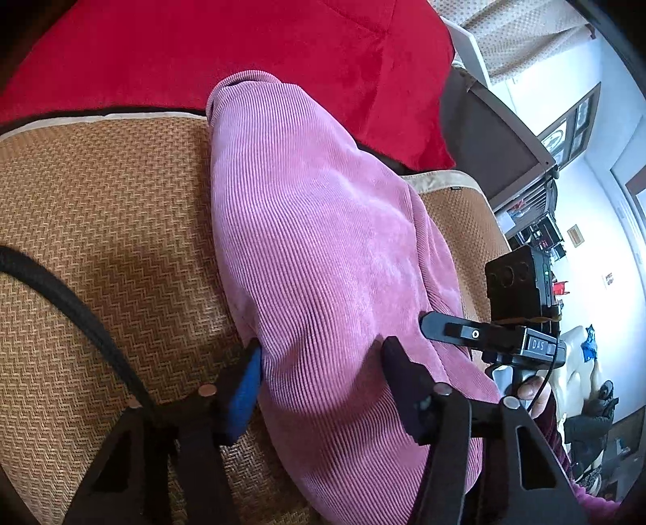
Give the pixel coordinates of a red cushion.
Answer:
[242,61]

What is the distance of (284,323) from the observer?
10.0 cm

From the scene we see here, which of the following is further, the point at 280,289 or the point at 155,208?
the point at 155,208

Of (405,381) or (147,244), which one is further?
(147,244)

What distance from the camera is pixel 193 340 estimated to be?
131 mm

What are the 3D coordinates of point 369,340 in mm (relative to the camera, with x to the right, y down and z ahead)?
(22, 29, 109)

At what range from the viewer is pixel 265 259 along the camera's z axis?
105mm

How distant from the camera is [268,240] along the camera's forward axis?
10.6 centimetres

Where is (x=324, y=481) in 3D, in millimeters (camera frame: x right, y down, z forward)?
(1, 94, 83)

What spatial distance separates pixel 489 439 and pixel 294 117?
0.191m

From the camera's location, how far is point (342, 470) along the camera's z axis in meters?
0.083

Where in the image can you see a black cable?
(73,311)

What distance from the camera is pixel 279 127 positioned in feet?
0.422

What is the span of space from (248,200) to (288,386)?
88 mm

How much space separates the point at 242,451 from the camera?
11.3 centimetres

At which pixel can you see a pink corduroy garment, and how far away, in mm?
(315, 250), 107 mm

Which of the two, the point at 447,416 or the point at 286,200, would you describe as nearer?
the point at 447,416

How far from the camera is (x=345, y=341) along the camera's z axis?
9.9cm

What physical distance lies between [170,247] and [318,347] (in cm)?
12.4

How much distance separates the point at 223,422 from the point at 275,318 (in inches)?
1.93

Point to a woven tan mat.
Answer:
(101, 226)
